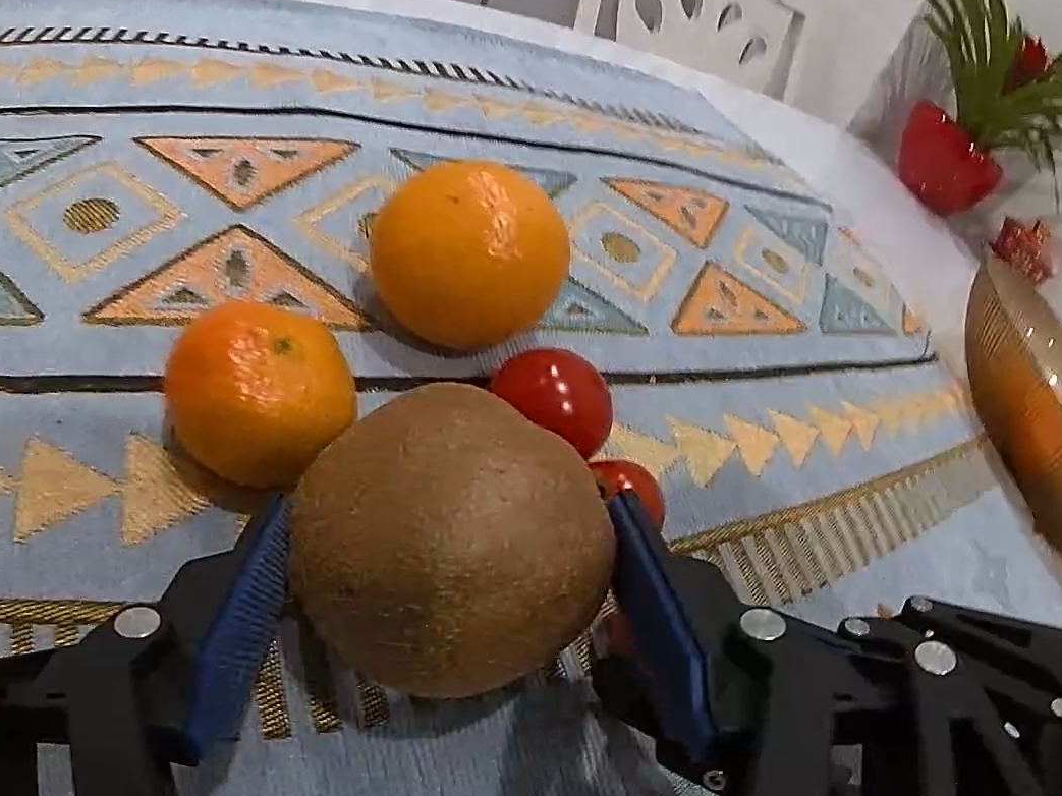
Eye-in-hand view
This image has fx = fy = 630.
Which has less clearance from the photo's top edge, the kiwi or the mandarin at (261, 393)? the mandarin
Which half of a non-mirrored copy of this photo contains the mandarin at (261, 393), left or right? left
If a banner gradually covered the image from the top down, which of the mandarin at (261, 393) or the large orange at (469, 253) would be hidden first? the large orange
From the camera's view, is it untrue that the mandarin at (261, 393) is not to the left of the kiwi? yes
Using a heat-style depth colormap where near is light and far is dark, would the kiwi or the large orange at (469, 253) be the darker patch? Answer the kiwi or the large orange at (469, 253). the large orange
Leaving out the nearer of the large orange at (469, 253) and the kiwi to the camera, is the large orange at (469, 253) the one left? yes
